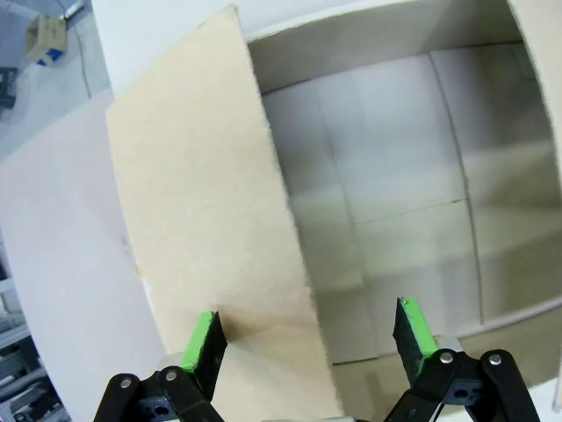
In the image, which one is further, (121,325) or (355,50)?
(121,325)

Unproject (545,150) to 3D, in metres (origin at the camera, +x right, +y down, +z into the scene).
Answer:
(0.230, -0.056, 0.204)

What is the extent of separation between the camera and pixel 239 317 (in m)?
0.147

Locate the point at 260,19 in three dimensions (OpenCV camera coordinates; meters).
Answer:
(-0.012, -0.109, 0.154)

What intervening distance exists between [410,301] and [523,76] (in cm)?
23.2

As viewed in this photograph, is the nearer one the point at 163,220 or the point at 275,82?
the point at 163,220

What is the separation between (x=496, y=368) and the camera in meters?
0.082

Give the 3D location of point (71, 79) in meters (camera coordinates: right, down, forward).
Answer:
(-1.111, -0.721, 1.323)

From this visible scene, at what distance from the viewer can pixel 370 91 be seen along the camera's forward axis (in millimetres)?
239

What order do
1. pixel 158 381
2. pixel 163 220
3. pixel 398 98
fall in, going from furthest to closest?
pixel 398 98 > pixel 163 220 > pixel 158 381

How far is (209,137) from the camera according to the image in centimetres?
13.6

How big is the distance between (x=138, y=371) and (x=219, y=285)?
0.957 ft

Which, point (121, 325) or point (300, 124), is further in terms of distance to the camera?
point (121, 325)

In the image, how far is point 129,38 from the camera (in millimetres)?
172

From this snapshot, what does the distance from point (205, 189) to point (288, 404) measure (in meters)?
0.114

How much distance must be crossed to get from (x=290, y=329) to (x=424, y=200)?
166 mm

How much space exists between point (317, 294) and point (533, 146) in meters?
0.232

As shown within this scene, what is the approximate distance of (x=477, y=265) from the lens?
0.232 meters

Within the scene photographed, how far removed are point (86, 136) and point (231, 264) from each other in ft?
0.958

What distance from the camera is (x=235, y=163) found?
0.130 meters

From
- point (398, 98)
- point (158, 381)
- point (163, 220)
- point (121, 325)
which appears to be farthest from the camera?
point (121, 325)

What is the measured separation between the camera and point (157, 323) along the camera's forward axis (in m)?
0.192

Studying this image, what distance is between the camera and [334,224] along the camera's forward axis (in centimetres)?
25.7
